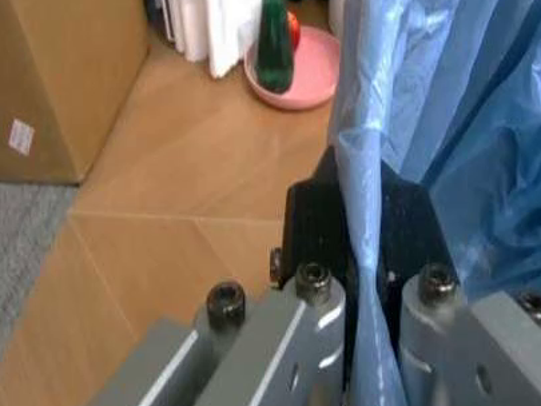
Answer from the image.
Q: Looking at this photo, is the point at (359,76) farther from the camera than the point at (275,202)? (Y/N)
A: N
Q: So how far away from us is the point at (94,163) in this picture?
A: approx. 75.8 cm
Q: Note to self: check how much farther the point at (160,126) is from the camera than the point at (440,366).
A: approx. 72.1 cm
